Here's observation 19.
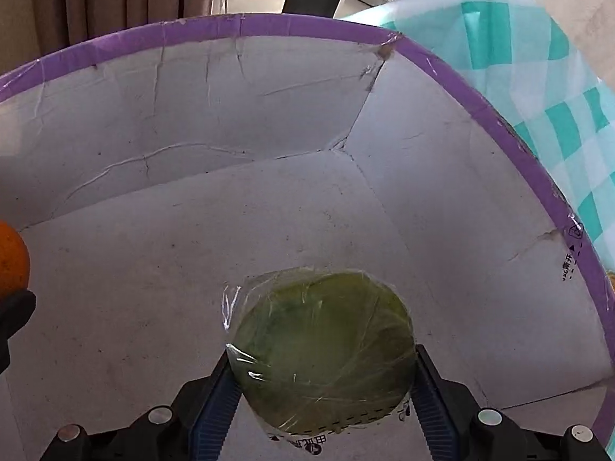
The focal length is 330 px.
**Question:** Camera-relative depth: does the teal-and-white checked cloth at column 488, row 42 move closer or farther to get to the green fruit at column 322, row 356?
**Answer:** closer

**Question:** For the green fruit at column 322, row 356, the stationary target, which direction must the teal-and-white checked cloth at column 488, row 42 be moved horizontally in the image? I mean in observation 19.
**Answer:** left

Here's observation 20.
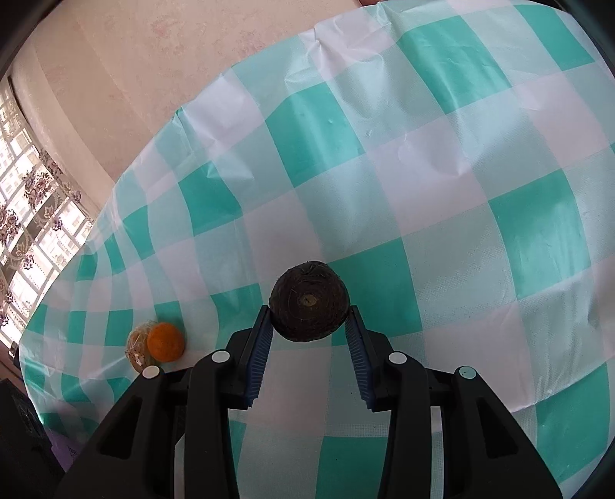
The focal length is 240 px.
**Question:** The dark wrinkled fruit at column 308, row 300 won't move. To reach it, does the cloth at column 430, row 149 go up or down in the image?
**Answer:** down

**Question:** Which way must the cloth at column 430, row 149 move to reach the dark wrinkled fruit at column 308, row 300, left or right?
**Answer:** left

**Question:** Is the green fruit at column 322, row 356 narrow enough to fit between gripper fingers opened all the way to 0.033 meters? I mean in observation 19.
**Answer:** no

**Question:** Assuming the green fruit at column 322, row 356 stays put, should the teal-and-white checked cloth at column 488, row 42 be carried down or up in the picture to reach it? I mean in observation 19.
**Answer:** down

